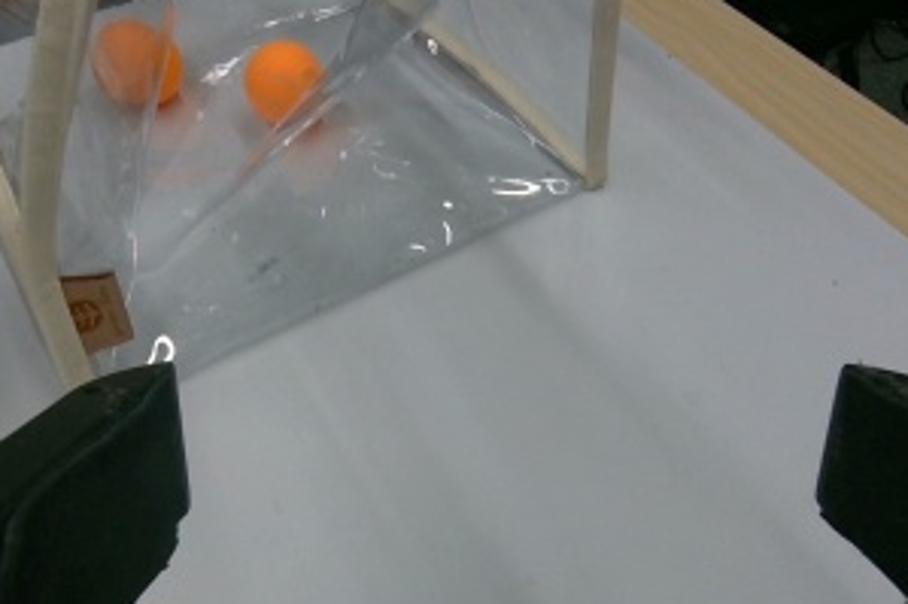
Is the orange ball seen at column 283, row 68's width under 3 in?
yes
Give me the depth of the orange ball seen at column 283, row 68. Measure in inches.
12.5
